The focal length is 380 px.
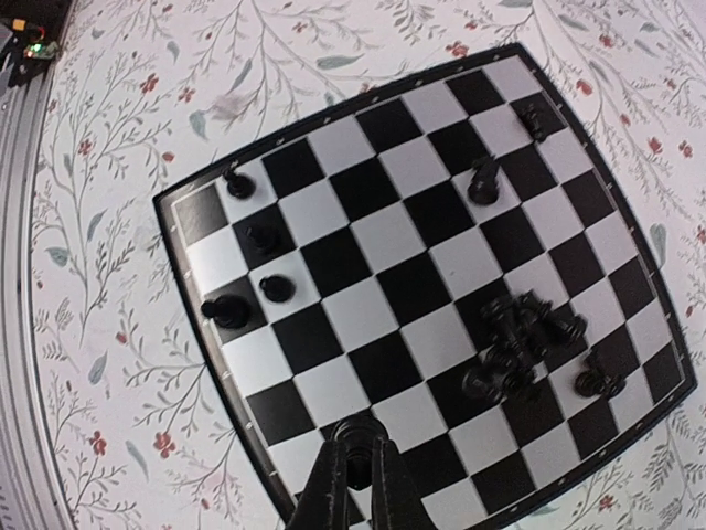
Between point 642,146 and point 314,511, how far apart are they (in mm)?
314

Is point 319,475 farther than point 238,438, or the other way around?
point 238,438

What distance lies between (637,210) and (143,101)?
38.8cm

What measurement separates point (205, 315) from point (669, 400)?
0.942 ft

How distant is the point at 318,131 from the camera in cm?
22.0

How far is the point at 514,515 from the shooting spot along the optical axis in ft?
0.569

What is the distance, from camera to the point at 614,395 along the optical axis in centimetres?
16.7

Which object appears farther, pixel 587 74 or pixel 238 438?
pixel 587 74

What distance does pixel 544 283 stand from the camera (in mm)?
196

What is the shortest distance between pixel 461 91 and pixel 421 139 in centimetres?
4.8

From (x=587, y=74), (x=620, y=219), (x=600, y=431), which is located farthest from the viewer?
(x=587, y=74)

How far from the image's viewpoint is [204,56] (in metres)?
0.258

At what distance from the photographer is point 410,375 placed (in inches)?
7.56

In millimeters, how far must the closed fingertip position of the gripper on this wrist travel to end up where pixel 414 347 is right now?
106

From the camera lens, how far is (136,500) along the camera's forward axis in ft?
0.662

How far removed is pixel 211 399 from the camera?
21.3 centimetres

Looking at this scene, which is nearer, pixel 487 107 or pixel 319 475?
pixel 319 475

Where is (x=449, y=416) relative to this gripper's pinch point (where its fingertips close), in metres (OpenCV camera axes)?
(0.050, 0.031, 0.093)

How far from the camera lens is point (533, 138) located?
21.1 centimetres

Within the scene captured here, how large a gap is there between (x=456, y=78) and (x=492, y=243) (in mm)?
112

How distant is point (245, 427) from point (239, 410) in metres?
0.011

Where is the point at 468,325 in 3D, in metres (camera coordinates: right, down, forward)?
(0.061, 0.034, 0.195)

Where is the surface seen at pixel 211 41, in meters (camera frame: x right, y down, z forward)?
(-0.120, -0.184, 0.261)

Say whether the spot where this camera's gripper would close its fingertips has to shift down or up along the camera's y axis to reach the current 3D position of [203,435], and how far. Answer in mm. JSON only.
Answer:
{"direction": "down", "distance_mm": 57}

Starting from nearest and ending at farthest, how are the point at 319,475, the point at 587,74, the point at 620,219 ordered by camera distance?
the point at 319,475 → the point at 620,219 → the point at 587,74

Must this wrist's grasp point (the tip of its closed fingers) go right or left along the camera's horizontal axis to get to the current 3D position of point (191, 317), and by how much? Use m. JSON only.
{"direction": "left", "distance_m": 0.097}

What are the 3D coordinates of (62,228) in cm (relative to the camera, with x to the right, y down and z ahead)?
(-23.7, -2.8, 24.1)
